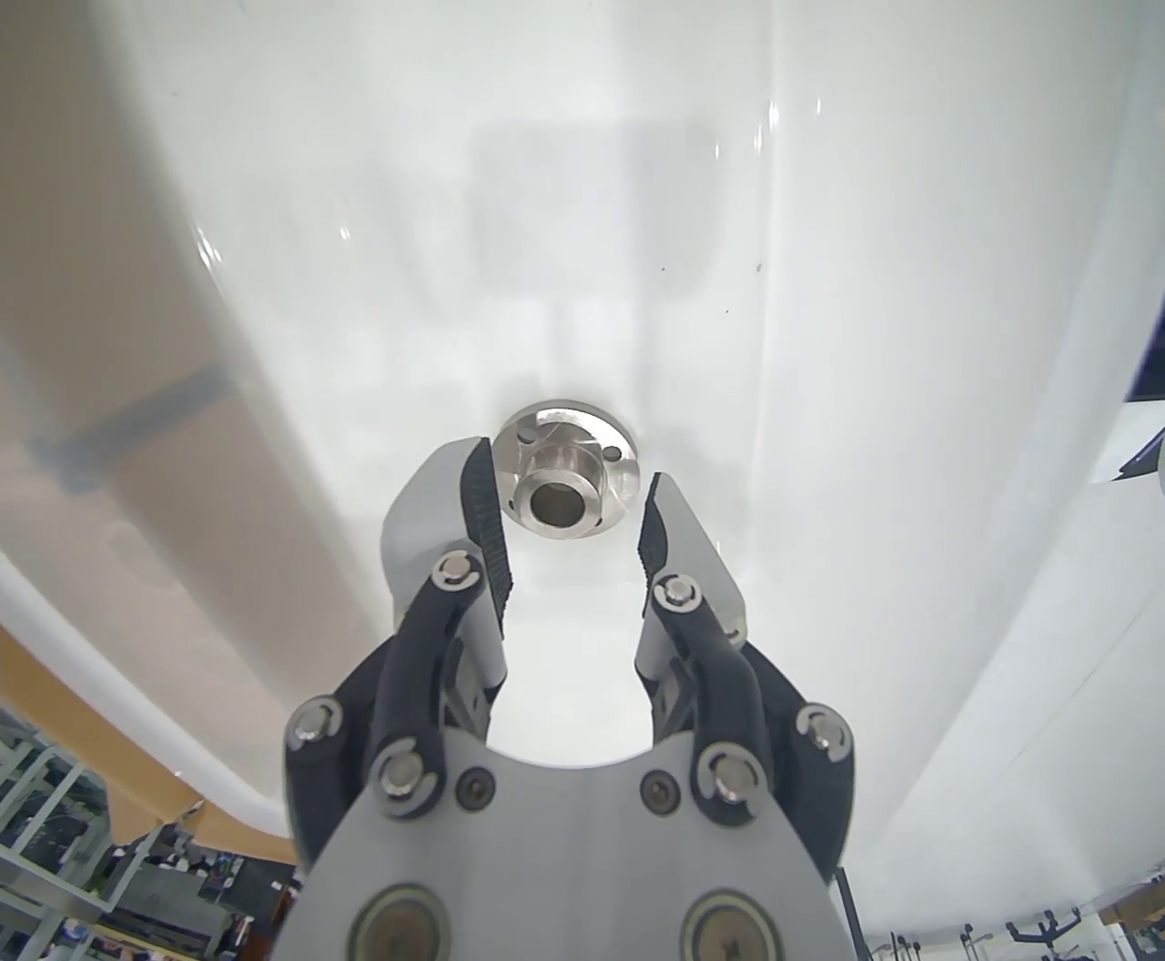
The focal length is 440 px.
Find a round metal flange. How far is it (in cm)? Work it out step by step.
Pixel: (564, 459)
Opposite edges: (558, 400), (575, 538)
Span in pixels = √((575 - 558)² + (538 - 400)²) = 139 px
Physical span ≈ 4.6 cm
Distance = focal length × physical span / span in pixels = 440 × 4.6 / 139 = 14.6 cm
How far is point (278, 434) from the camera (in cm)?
16.0
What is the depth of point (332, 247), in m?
0.130
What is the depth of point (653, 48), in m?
0.098
